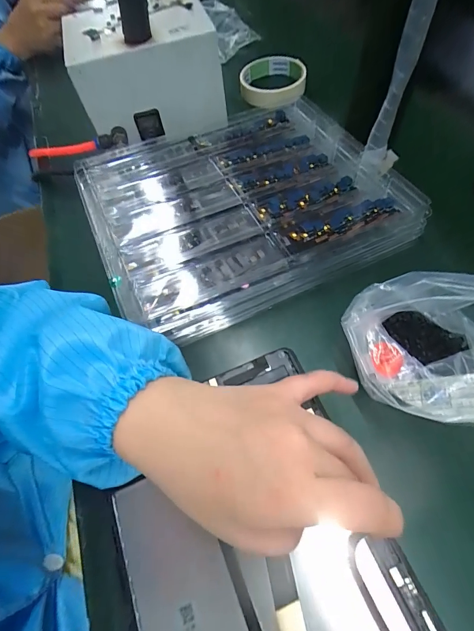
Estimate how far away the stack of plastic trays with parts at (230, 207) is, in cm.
33.6
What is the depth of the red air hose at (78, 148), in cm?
41.4
